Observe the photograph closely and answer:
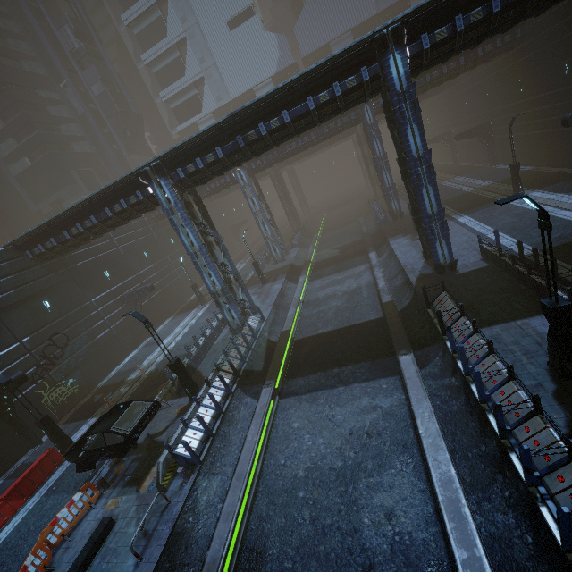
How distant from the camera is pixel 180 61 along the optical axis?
49.5 meters

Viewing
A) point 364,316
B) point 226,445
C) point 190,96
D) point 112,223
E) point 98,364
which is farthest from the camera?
point 190,96

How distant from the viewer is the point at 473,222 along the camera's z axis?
69.6ft

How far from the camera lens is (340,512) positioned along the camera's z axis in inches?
339

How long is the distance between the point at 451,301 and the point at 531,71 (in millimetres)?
25227

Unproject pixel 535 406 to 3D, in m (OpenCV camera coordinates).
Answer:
(6.06, 2.91, 6.93)

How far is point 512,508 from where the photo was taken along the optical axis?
22.1 feet

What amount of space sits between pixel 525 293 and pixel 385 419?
807 cm

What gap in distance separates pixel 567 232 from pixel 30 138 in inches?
2402

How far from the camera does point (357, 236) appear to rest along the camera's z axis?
114 ft

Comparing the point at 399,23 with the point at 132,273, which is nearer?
the point at 399,23

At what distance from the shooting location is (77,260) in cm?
2452

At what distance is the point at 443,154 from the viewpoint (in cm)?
5000

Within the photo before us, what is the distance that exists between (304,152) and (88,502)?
43082mm

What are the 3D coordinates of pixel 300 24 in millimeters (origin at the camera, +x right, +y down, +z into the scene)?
(2278, -40390, 44188)

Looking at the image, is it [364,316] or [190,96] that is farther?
[190,96]

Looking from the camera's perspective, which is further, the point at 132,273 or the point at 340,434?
the point at 132,273

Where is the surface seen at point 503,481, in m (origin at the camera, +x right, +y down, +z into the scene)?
(5.47, 4.91, 7.19)

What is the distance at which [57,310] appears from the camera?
22062mm

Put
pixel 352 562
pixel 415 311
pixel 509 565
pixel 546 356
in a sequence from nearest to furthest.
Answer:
pixel 509 565
pixel 352 562
pixel 546 356
pixel 415 311

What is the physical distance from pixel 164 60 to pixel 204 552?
215 feet

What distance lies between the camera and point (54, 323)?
842 inches

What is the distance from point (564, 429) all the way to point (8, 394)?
81.1 feet
